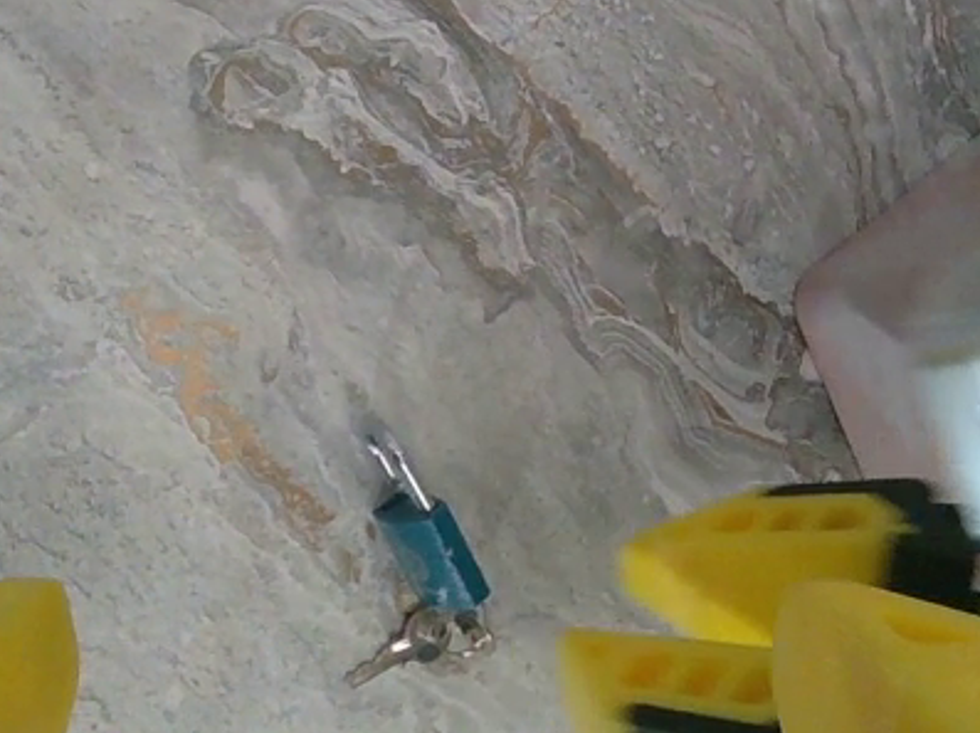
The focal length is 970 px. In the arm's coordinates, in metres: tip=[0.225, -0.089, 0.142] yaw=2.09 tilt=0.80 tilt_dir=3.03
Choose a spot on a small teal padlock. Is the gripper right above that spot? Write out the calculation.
Small teal padlock: at (433, 546)
Where the gripper would land: (102, 524)
Error right in the picture ≈ 0.074 m
Error up in the picture ≈ -0.007 m
Picture right, in the arm's axes = (cos(yaw), sin(yaw)) = (cos(2.09), sin(2.09)) = (-0.496, 0.868)
Picture up, in the arm's axes = (-sin(yaw), cos(yaw)) = (-0.868, -0.496)
Move = error right · picture right + error up · picture up = 0.074 · (-0.496, 0.868) + (-0.007) · (-0.868, -0.496) = (-0.031, 0.068) m
Target = tip + move = (0.225, -0.089) + (-0.031, 0.068) = (0.194, -0.021) m
Distance to move = √((-0.031)² + 0.068²) = 0.075 m
Lined up (within 0.02 m)? 0.075 ≥ 0.02, so no
